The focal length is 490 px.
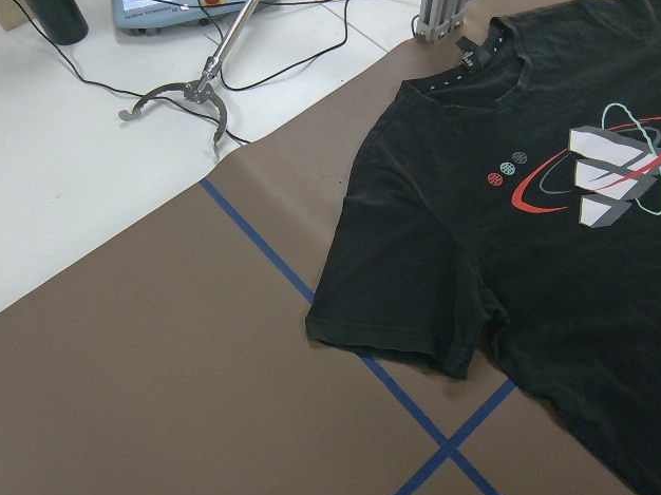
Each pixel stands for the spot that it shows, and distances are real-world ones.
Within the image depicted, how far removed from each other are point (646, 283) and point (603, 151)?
17.3 centimetres

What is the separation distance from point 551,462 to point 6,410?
509 millimetres

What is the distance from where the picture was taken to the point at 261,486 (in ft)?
1.413

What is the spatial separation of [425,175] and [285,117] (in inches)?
11.59

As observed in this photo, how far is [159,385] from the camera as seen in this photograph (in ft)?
1.562

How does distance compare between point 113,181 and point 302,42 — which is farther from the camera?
point 302,42

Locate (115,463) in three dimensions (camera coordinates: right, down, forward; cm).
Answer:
(-19.5, 19.7, 44.4)

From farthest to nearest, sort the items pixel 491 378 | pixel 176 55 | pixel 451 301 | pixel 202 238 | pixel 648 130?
pixel 176 55, pixel 648 130, pixel 202 238, pixel 451 301, pixel 491 378

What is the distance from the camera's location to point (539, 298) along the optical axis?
0.499 metres

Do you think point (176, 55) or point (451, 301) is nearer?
point (451, 301)

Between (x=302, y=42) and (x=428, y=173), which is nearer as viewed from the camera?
(x=428, y=173)

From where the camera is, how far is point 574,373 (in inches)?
18.13

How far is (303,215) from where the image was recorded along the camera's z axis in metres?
0.562

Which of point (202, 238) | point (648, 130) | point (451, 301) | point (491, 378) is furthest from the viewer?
point (648, 130)

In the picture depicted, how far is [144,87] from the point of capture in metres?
0.817

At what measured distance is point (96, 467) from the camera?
17.46 inches

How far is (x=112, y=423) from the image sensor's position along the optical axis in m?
0.461

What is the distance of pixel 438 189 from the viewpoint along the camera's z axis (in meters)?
0.567

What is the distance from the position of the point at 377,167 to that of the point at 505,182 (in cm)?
14.9

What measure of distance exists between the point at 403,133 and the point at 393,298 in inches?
8.66

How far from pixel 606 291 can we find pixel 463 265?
0.147 m

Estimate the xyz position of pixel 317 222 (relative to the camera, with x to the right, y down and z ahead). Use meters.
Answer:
(-0.015, -0.029, 0.559)

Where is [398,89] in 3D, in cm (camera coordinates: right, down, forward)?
(9.0, -20.9, 64.9)
